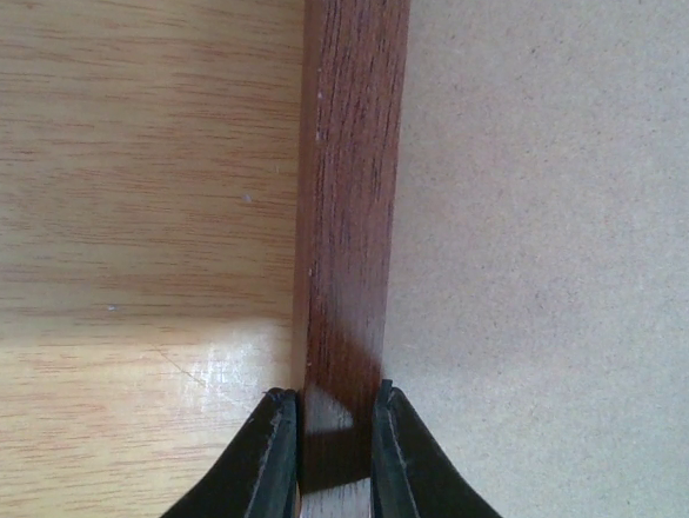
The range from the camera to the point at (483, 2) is 4 in.
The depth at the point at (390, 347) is 5 in.
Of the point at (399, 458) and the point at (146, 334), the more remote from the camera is the point at (146, 334).
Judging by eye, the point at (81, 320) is 4 in from the camera.
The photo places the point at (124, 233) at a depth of 4 in.
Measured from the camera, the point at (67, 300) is 4 in away.
